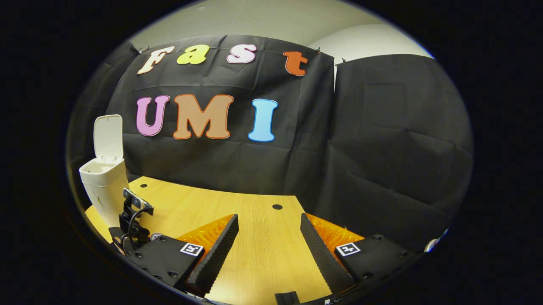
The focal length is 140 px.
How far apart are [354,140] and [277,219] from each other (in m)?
0.645

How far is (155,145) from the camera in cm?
66.7

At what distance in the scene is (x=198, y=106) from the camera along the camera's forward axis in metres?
0.672

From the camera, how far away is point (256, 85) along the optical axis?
0.707 metres

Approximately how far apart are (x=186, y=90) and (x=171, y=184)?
2.206 ft

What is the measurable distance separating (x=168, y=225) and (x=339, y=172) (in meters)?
0.941

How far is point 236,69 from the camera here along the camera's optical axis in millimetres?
655

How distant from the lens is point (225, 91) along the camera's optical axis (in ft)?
2.237

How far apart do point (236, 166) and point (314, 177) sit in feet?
1.712

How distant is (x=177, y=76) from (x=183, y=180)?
31.11 inches

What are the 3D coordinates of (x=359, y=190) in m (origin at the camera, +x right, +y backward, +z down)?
(0.500, -0.639, 0.152)

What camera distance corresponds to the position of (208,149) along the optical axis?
749mm

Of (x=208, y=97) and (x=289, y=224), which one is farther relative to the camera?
(x=208, y=97)

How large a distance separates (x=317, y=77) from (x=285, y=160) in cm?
71.4

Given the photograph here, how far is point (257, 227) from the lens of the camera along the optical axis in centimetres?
49.1

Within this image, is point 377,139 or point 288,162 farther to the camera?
point 288,162

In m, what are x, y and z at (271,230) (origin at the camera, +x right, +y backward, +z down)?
(0.015, -0.484, 0.280)

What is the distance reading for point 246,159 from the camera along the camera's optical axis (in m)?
0.804

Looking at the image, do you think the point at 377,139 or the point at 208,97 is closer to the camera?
the point at 377,139

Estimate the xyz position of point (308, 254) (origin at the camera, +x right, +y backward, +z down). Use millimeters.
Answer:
(133, -354, 330)

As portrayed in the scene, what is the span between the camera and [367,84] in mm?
557
